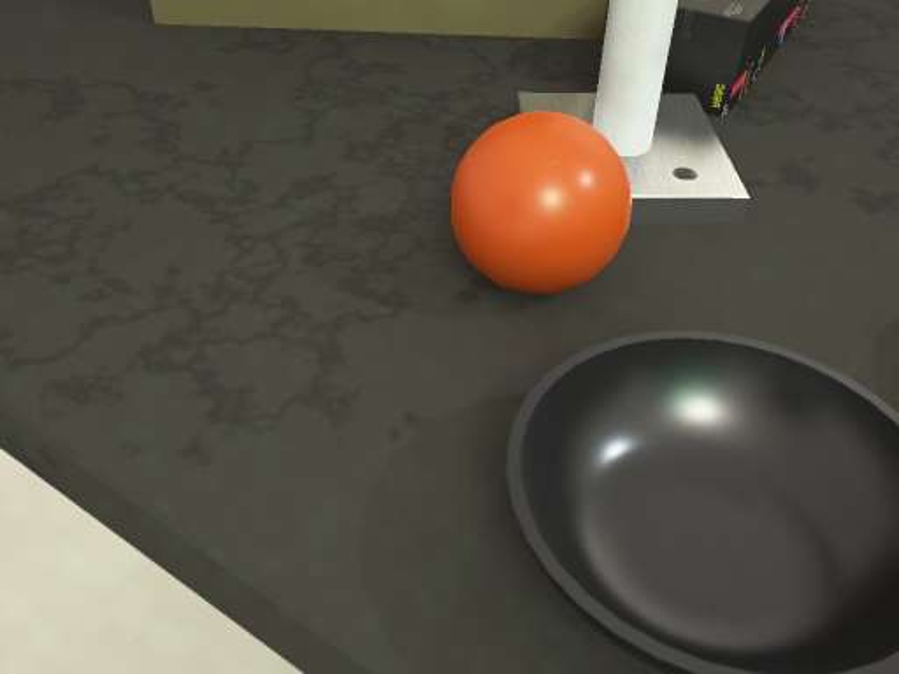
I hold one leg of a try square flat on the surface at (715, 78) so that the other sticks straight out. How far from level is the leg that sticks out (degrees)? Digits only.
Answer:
0
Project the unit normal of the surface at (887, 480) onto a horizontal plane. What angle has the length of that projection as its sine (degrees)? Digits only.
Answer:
61
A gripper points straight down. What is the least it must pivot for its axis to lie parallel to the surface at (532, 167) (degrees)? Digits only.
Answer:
53
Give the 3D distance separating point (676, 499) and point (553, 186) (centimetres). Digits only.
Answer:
9.2
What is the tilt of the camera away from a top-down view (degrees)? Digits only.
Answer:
49
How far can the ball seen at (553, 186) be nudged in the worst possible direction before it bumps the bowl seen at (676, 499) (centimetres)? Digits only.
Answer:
3.8
